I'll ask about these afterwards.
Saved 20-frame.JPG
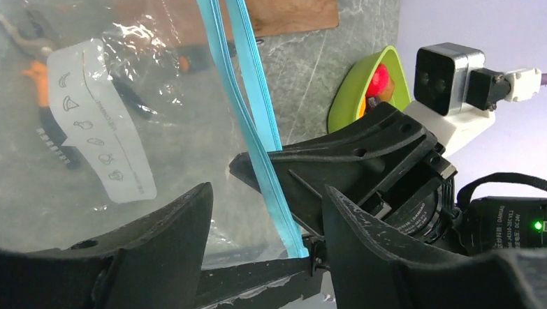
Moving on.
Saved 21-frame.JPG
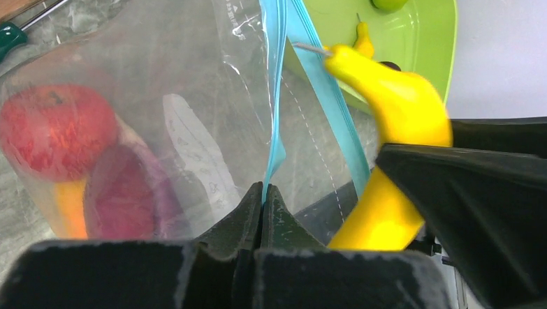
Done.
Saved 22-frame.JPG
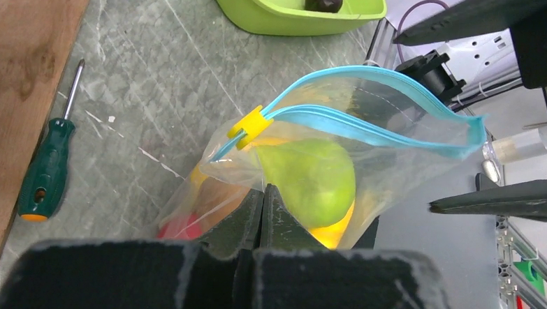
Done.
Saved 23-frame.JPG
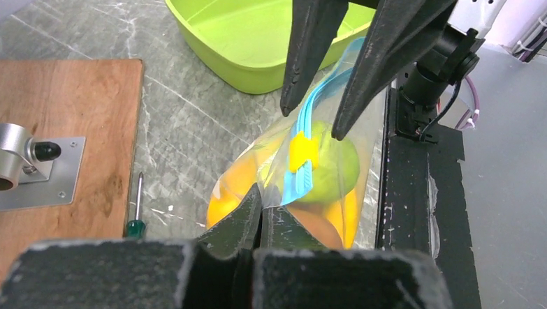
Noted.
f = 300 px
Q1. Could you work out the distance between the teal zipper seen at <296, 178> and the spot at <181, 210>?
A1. 27.9 centimeters

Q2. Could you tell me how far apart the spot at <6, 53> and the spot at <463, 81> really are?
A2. 82.2 centimeters

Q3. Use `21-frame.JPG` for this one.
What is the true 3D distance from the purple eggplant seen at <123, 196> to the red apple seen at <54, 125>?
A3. 8.3 centimeters

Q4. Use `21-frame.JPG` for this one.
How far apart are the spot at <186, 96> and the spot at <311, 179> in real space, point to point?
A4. 21.7 centimeters

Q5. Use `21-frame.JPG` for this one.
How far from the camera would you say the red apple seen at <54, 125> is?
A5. 25.7 centimeters

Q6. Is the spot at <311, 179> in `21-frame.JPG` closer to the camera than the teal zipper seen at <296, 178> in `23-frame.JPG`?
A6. No

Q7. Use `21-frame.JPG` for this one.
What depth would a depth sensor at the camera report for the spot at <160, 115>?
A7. 32.4 centimeters

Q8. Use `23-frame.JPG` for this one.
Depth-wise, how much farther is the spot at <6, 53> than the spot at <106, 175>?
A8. 12.6 centimeters

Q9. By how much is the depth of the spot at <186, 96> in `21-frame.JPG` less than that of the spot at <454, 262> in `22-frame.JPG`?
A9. 22.0 centimeters

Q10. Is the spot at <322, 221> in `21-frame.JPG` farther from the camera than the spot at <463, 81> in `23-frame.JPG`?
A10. No

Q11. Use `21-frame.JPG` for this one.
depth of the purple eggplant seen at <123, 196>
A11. 28.1 centimeters

